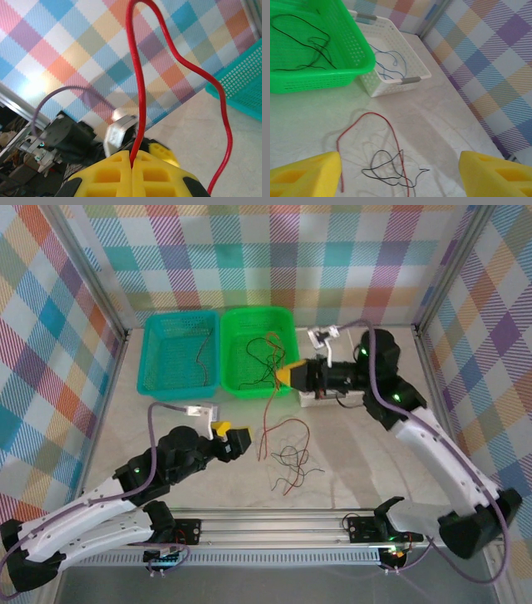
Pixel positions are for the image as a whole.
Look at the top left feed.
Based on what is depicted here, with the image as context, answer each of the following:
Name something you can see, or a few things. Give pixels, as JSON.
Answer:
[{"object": "red cable", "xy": [138, 82]}]

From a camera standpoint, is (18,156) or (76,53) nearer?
(76,53)

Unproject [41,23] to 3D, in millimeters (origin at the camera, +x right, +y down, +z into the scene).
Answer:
(-327, -285, 599)

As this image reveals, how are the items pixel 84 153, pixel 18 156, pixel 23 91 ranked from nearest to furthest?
pixel 84 153
pixel 23 91
pixel 18 156

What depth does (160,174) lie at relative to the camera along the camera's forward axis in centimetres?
7.2

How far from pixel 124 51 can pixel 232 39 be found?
1.625 feet

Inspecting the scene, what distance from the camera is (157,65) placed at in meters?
0.722

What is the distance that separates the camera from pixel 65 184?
6.0 centimetres

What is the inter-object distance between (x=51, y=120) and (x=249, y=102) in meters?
0.814

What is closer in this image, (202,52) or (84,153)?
(84,153)

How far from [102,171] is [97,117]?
739 mm

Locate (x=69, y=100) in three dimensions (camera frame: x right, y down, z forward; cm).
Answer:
(-27.3, 0.8, 74.1)

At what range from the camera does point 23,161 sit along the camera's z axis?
11.866 feet

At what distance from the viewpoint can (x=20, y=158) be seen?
3726 mm

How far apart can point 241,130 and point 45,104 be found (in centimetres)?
77.1

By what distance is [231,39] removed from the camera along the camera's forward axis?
0.716m

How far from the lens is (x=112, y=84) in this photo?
2.407 ft

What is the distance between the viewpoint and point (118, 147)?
257mm
